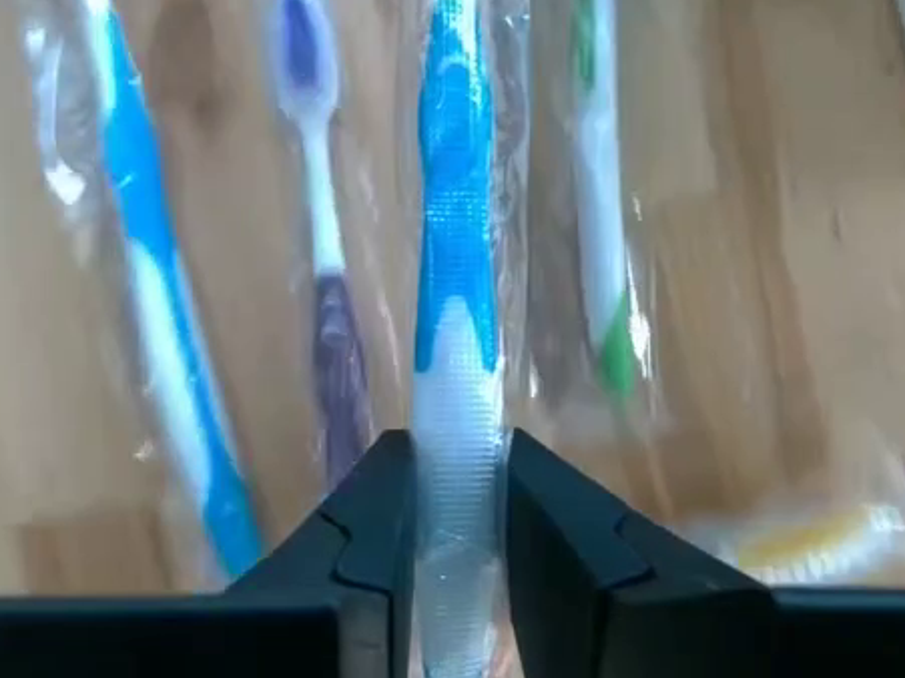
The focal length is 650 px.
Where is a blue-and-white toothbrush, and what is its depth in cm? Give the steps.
Position in the image: (177, 362)
Edges: (132, 285), (184, 272)
Apparent size = √((184 - 132)² + (285 - 272)²) = 54 px
Physical size ≈ 1.2 cm
Distance from the camera = focal length · physical size / apparent size = 650 · 1.2 / 54 = 14.4 cm
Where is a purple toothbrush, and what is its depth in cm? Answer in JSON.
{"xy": [308, 73], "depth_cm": 15.0}
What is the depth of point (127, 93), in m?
0.156
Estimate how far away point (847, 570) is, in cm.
13.4
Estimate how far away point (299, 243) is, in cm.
14.9
